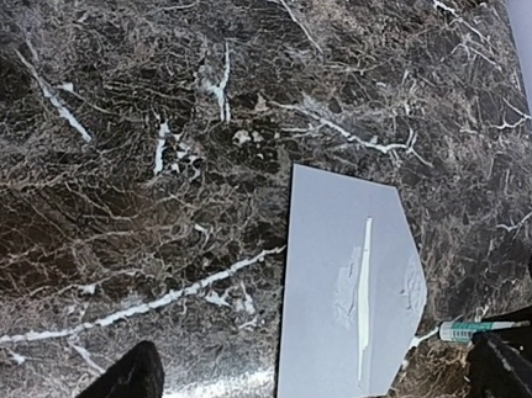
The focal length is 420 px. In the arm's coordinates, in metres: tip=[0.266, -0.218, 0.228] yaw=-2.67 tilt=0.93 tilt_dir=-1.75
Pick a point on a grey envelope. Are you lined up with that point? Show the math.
Grey envelope: at (356, 280)
Going straight down, the gripper lands at: (115, 288)
Gap right in the picture: about 0.215 m
Gap up in the picture: about 0.003 m
Picture right, in the arm's axes = (cos(yaw), sin(yaw)) = (cos(-2.67), sin(-2.67)) = (-0.891, -0.454)
Picture up, in the arm's axes = (-sin(yaw), cos(yaw)) = (0.454, -0.891)
Move = gap right * picture right + gap up * picture up = 0.215 * (-0.891, -0.454) + 0.003 * (0.454, -0.891) = (-0.190, -0.100) m
Target = tip + move = (0.266, -0.218) + (-0.190, -0.100) = (0.076, -0.318) m
Distance to move = sqrt((-0.190)^2 + (-0.100)^2) = 0.215 m
Lined up (within 0.02 m)? 0.215 >= 0.02, so no
